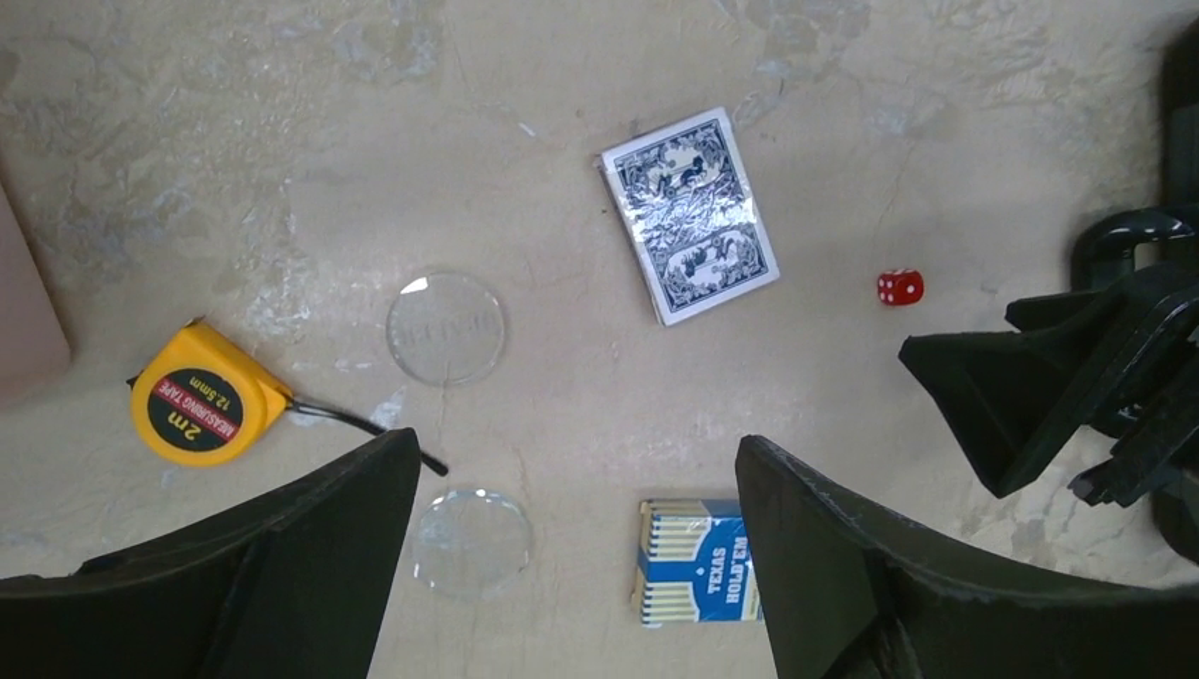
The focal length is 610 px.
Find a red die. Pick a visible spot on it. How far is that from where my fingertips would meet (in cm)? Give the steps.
Where the fingertips would meet: pixel (576, 443), depth ≈ 14.8 cm
Red die: pixel (901, 283), depth ≈ 32.8 cm
Ahead = object depth − fingertip depth = 32.8 − 14.8 = 18.0 cm
Right of the fingertips ≈ 16.6 cm
Down from the fingertips ≈ -5.6 cm
Total distance = √(ahead² + right² + down²) = √(18.0² + 16.6² + (-5.6)²) = 25.1 cm
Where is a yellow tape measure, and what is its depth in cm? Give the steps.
Location: (209, 399)
Edges: (159, 453), (245, 354)
Size in the image = √((245 − 159)² + (453 − 354)²) = 131 px
True size ≈ 5.9 cm
Depth = focal length × true size ÷ size in the image = 610 × 5.9 ÷ 131 = 27.5 cm
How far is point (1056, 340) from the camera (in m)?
0.21
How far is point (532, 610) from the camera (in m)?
0.35
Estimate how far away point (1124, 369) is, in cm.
18.5
